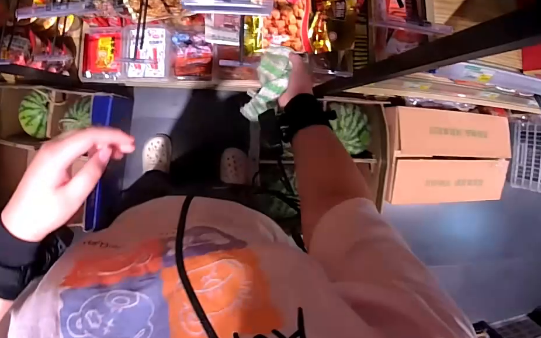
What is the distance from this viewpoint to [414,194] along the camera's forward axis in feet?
3.962

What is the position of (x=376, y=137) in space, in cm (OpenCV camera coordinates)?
(39.2, -11.1, 128.9)

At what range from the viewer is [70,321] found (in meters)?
0.215

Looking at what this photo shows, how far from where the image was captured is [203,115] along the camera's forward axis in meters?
1.386

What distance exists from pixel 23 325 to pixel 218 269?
0.159m

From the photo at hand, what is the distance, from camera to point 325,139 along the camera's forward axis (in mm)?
492

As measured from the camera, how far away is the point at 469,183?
1228 mm

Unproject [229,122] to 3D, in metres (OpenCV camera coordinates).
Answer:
(-0.156, -0.178, 1.382)

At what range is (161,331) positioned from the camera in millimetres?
212

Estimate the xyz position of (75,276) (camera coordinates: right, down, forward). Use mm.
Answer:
(-156, 93, 256)

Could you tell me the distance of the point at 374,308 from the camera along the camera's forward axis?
22.9 cm

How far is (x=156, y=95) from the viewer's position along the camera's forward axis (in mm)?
1324

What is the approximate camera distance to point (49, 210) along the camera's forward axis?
26.7 centimetres

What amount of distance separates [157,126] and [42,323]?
1.208m
